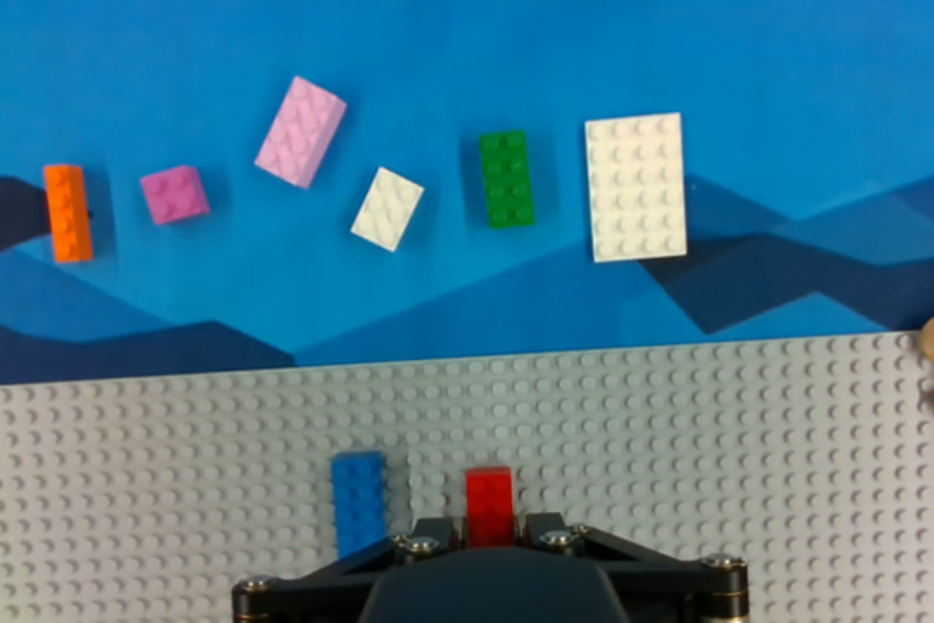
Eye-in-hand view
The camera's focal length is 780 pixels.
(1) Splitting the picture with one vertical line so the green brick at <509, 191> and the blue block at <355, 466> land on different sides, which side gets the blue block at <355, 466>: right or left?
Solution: Left
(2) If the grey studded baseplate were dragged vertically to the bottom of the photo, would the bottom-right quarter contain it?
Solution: Yes
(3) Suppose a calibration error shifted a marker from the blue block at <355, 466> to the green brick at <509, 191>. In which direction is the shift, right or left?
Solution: Right
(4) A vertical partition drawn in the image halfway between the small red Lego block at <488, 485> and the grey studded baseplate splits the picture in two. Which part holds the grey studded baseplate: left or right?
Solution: Right
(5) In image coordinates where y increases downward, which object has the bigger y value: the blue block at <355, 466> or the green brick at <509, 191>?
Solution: The blue block
